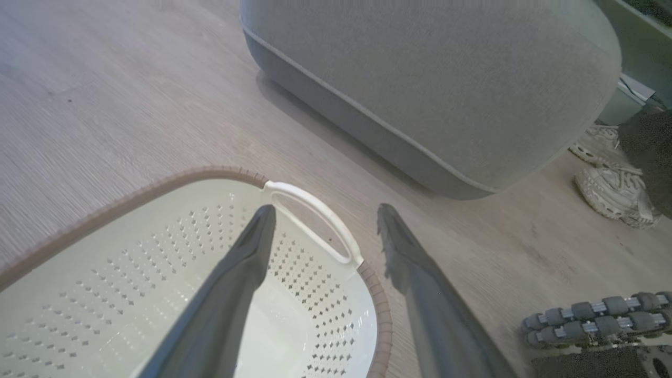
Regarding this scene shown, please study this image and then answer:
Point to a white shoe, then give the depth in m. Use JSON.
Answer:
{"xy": [614, 191], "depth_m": 0.714}

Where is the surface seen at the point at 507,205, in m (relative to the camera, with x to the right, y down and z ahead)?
(0.419, 0.041, 0.629)

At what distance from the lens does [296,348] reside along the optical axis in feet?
1.004

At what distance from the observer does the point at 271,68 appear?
1.634ft

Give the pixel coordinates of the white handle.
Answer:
(315,199)

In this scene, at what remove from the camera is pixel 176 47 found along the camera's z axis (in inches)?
21.95

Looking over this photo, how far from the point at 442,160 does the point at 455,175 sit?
0.034 meters

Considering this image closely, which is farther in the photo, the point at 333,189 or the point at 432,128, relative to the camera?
the point at 333,189

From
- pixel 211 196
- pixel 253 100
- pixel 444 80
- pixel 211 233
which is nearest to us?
pixel 211 196

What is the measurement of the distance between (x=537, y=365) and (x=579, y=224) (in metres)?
0.510

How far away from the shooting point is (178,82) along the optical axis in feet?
1.644

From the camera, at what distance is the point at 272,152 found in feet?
1.575

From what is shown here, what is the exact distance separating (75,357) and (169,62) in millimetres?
533

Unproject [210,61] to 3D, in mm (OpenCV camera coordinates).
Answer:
(-285, -291, 567)

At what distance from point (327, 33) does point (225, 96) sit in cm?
25.8

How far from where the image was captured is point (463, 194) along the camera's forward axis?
471 millimetres

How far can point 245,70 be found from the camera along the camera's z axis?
0.589m

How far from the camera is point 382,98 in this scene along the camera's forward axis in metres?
0.410

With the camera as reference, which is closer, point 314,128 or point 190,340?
point 190,340
